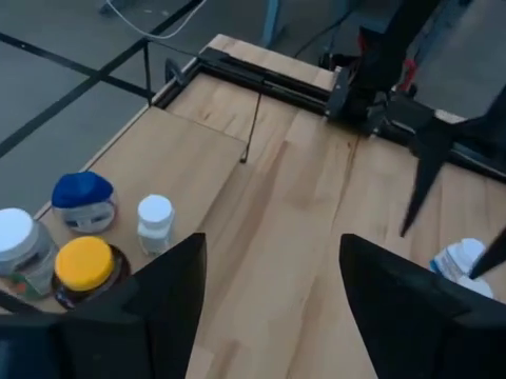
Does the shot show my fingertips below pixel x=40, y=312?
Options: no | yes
no
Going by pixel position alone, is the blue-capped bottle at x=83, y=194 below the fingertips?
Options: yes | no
no
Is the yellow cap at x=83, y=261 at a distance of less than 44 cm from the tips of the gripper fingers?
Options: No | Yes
Yes
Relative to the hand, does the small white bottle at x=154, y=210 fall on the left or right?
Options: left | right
left
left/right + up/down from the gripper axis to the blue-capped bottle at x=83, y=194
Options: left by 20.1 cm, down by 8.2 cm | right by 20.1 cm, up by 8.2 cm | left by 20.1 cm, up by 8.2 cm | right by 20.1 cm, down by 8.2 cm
left by 20.1 cm, down by 8.2 cm
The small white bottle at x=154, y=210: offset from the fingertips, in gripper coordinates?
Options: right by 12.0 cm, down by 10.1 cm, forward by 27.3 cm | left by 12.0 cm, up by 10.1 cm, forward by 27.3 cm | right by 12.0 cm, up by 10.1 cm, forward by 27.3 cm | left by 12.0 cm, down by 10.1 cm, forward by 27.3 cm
left by 12.0 cm, down by 10.1 cm, forward by 27.3 cm
